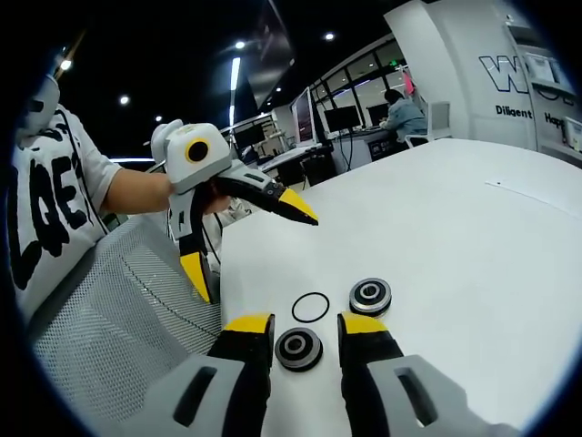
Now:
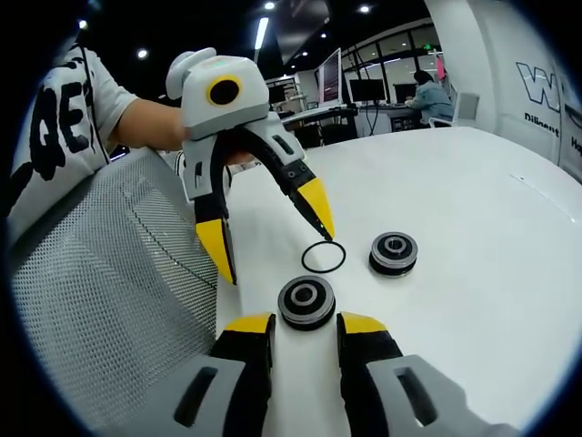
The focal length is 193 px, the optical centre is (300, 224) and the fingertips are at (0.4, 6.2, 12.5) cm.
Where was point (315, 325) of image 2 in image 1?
[306, 367]
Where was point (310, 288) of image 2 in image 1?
[299, 338]
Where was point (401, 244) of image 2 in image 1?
[375, 289]
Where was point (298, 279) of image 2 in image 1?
[289, 331]
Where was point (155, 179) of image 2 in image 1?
[150, 244]
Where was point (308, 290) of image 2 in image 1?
[298, 341]
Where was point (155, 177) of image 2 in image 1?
[150, 242]
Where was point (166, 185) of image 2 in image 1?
[161, 248]
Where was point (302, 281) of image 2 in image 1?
[292, 333]
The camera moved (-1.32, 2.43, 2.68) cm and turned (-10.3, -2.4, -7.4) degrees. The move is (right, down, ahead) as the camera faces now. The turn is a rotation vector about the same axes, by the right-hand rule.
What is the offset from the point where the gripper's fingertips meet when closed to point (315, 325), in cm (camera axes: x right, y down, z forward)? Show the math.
In image 1: (306, 367)
Lens distortion: too large to triangulate
Depth by eye ≈ 12.4 cm
Right of the camera ≈ 1.1 cm
Down from the camera ≈ 7.2 cm
Offset = (right, down, depth) - fingertips = (1.1, 7.2, 12.4) - (0.4, 6.2, 12.5) = (0.7, 1.0, -0.1) cm
Between the fingers? maybe
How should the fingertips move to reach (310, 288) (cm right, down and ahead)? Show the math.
In image 1: (299, 338)
Lens distortion: too large to triangulate
Depth by eye ≈ 13.9 cm
Right of the camera ≈ 0.8 cm
Down from the camera ≈ 4.8 cm
Offset = (right, down, depth) - fingertips = (0.8, 4.8, 13.9) - (0.4, 6.2, 12.5) = (0.4, -1.4, 1.4) cm
Between the fingers? maybe
